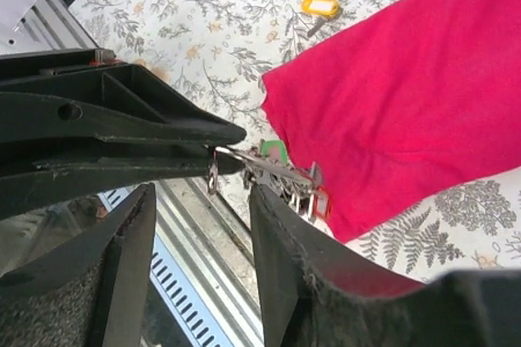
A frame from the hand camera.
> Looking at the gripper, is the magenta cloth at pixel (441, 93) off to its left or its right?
right
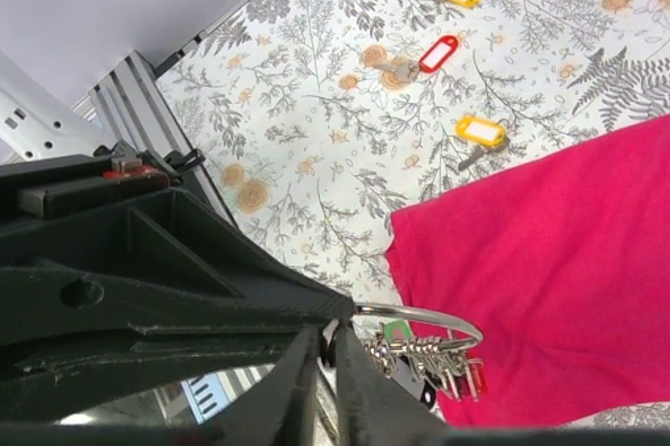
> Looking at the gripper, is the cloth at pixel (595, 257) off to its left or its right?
right
